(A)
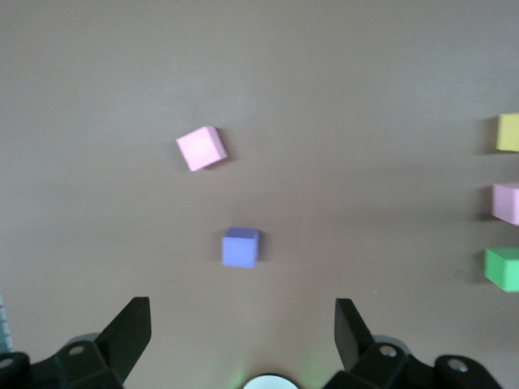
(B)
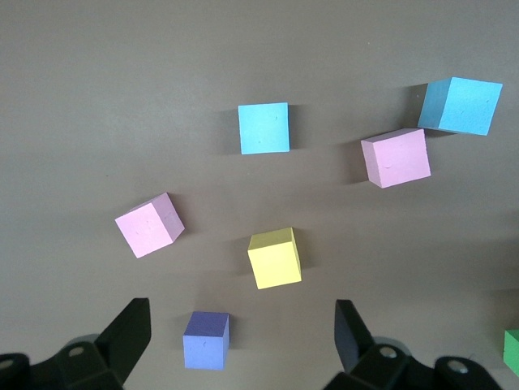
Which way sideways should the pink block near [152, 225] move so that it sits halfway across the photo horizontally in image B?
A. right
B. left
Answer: A
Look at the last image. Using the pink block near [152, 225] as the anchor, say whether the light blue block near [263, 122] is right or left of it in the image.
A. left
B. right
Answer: B
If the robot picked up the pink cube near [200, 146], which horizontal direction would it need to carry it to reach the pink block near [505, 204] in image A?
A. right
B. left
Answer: A
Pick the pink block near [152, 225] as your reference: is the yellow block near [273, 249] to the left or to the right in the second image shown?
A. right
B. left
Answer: A
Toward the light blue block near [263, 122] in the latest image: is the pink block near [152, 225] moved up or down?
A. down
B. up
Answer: B
